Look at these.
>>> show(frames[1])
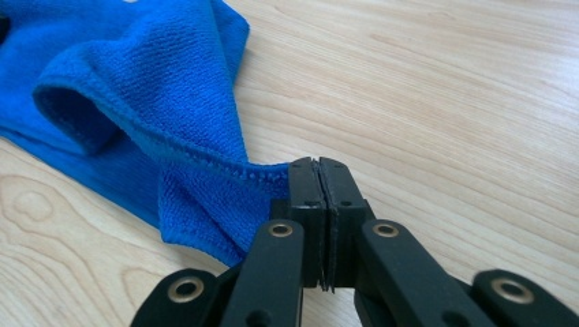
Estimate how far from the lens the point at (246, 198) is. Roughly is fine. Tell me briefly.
Roughly 5 in from the viewpoint.
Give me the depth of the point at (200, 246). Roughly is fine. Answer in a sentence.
The point at (200, 246) sits about 4 in away.
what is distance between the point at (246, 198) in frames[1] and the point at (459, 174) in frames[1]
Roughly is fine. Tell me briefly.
Looks like 4 in.
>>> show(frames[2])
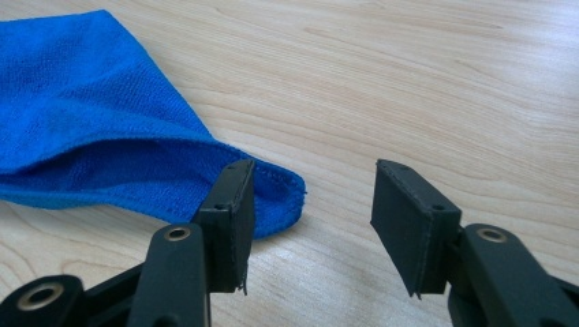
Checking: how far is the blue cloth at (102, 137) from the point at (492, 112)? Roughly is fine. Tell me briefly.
Looks like 9 in.
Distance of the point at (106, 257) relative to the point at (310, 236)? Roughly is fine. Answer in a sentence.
It's about 4 in.
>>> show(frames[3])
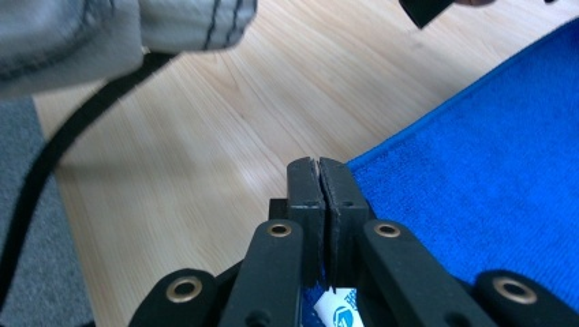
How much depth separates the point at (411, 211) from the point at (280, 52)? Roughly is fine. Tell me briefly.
Approximately 4 in.
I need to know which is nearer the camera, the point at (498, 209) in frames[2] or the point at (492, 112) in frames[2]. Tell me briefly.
Looks like the point at (498, 209) in frames[2].
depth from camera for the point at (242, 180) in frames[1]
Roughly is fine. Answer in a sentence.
It's 5 in away.
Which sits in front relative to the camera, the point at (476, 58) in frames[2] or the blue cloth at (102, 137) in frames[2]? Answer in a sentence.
The blue cloth at (102, 137) in frames[2] is closer to the camera.
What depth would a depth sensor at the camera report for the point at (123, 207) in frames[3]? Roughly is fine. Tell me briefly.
6 in from the camera.
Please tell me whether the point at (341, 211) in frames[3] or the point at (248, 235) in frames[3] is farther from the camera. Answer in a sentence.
I'd go with the point at (248, 235) in frames[3].
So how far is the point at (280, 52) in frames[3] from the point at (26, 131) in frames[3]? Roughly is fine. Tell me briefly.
Approximately 43 in.
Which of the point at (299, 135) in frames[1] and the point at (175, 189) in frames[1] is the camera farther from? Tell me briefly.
the point at (299, 135) in frames[1]
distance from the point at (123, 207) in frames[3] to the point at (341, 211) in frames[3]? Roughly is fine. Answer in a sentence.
The distance is about 5 in.
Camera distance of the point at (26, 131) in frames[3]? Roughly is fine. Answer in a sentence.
I'd estimate 38 in.
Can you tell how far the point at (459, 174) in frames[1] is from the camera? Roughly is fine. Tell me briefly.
6 in, roughly.
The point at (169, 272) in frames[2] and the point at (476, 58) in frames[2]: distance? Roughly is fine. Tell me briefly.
Approximately 9 in.
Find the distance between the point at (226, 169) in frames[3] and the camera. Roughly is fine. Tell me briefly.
Approximately 7 in.
